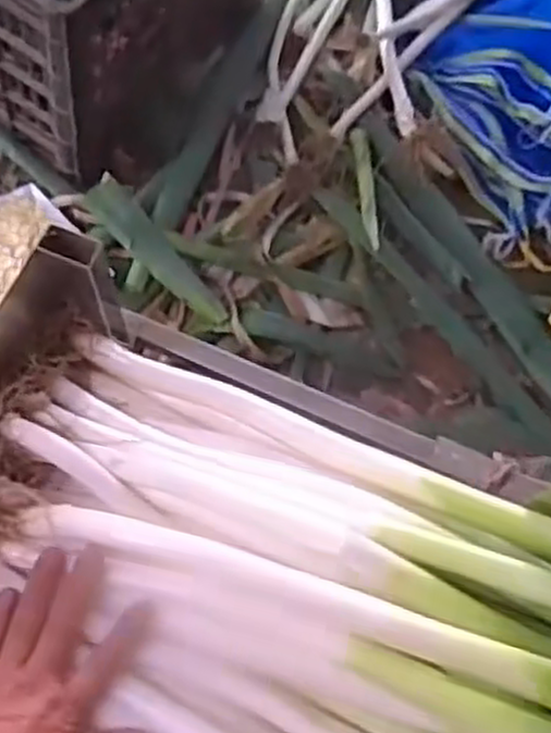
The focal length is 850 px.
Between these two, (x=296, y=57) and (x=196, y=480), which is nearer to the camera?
(x=196, y=480)

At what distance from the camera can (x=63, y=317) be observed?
1.965 feet

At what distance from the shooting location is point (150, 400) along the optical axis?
615mm

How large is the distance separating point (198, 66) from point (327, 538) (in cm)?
62.9

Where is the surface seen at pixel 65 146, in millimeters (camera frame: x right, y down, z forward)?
(-214, -224, 838)

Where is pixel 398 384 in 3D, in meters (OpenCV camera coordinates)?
(0.123, 0.018, 0.900)

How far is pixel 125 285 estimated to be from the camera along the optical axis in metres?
0.834

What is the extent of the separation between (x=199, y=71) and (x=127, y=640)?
669mm

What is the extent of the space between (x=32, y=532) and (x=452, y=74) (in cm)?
69.9

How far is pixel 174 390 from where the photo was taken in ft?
2.027

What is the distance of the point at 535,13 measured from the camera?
0.950 metres

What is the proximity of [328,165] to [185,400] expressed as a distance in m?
0.407

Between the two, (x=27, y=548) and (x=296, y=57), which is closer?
(x=27, y=548)

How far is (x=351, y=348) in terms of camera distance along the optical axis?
90.2cm

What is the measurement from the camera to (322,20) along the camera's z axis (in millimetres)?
997

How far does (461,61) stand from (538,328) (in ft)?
1.005

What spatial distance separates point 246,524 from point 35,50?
0.489 meters

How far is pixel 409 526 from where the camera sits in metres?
0.545

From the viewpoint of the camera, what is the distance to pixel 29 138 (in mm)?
886

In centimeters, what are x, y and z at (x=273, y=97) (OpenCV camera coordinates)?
(-0.5, -30.0, 94.4)
